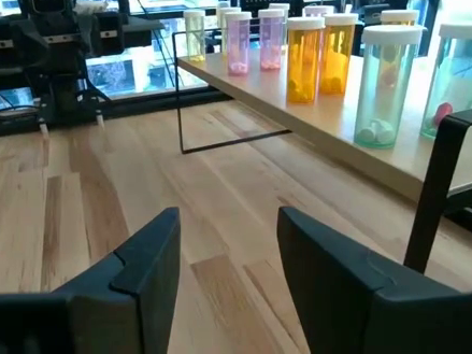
To line the gripper up with the ribbed matt white plastic cap @ (298, 24), it should move 6 cm to the right and 6 cm up.
In the pointing direction, the distance still to close between the jaws and the ribbed matt white plastic cap @ (298, 24) is 16 cm.
